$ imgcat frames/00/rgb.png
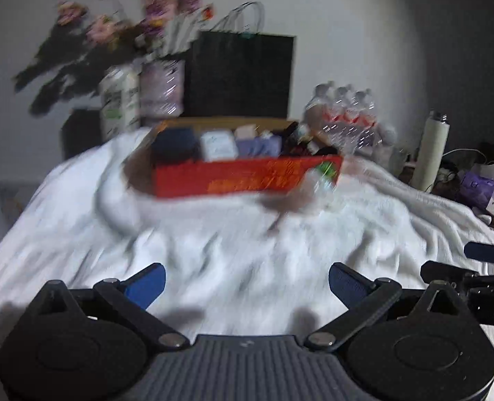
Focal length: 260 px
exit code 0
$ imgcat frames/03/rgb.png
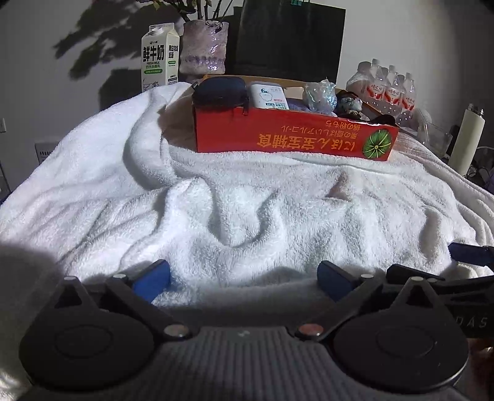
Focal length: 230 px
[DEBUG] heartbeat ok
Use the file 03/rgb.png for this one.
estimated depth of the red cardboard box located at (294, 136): 305mm.
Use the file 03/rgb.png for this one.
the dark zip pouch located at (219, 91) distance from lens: 258mm.
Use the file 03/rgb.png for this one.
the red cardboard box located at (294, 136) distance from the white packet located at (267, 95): 77mm.
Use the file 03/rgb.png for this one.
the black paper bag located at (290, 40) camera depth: 435mm.
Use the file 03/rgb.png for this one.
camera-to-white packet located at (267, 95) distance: 318mm.
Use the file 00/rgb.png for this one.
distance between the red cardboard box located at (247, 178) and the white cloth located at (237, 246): 153mm.
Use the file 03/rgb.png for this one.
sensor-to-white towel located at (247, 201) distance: 192mm.
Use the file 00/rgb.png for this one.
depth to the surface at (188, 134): 408mm.
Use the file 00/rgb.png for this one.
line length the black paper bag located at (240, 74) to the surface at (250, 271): 499mm.
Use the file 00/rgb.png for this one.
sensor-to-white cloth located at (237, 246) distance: 283mm.
